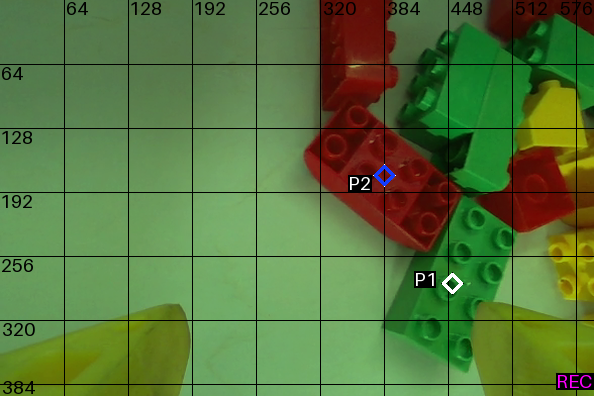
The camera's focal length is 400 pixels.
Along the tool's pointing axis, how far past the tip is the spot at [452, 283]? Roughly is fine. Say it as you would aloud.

two inches

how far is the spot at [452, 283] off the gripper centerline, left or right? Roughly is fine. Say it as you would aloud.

right by two inches

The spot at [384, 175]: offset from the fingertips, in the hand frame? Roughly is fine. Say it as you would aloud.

right by one inch, up by zero inches, forward by three inches

